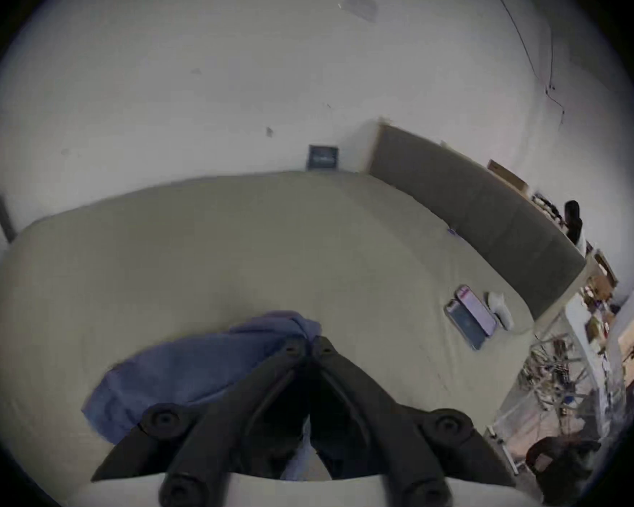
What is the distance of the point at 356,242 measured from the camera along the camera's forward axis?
1.844 ft

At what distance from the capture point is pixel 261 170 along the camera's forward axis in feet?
2.963

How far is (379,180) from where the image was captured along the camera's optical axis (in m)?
1.016

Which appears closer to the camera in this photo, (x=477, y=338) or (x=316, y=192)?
(x=477, y=338)

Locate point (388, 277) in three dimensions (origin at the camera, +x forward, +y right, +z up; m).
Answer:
(0.482, 0.174, -0.058)

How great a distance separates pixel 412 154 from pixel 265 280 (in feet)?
2.756

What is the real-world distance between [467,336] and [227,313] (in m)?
0.534

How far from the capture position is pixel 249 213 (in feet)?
1.915

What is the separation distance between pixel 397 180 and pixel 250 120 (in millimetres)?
723

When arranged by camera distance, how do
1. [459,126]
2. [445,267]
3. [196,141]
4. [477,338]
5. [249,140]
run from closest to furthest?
[477,338] < [445,267] < [196,141] < [249,140] < [459,126]

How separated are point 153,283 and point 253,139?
0.734 m

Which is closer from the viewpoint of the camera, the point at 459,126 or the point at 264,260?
the point at 264,260

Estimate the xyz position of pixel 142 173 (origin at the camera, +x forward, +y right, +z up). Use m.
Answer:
(0.608, -0.728, 0.337)

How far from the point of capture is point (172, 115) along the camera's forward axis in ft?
1.781

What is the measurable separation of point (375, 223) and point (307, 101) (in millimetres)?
651

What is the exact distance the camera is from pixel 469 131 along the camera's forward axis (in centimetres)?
140.6

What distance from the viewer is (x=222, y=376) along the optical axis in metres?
0.222

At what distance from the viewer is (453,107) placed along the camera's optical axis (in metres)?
1.148

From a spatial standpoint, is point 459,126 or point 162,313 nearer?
point 162,313

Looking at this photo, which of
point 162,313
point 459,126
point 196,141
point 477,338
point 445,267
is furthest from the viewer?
point 459,126

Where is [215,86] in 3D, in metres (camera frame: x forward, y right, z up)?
(0.553, -0.386, 0.653)

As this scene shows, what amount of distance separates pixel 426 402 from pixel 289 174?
947mm

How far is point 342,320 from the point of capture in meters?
0.373
